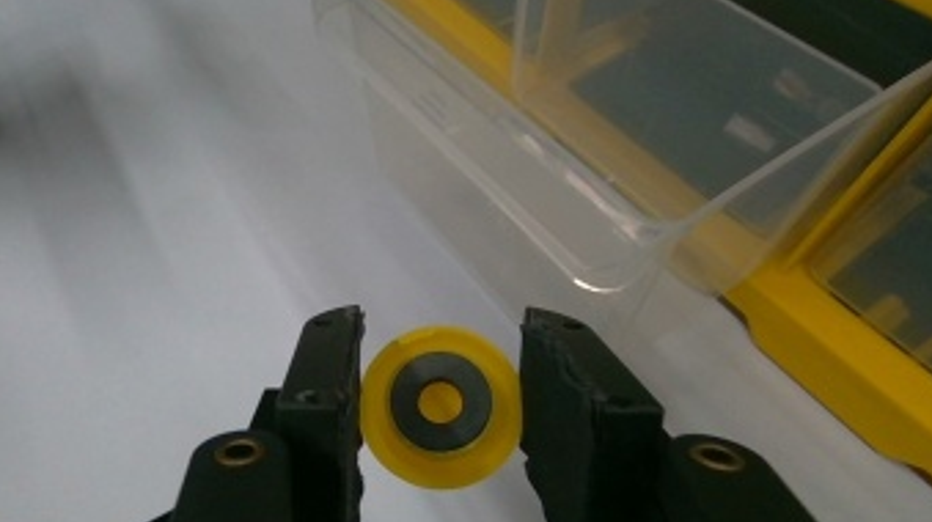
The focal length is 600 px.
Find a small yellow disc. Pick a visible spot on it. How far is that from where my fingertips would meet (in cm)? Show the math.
Where the fingertips would meet: pixel (428, 345), depth: about 11.2 cm
Small yellow disc: pixel (438, 402), depth: about 8.9 cm
Ahead = object depth - fingertip depth = 8.9 - 11.2 = -2.3 cm
Right of the fingertips: about 0.0 cm
Down from the fingertips: about 0.7 cm
Straight-line distance = sqrt(ahead^2 + right^2 + down^2) = sqrt((-2.3)^2 + 0.0^2 + 0.7^2) = 2.4 cm
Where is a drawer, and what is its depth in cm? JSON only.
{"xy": [567, 188], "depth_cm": 11.6}
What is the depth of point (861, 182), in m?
0.158
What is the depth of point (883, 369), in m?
0.175
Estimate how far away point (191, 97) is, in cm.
29.5
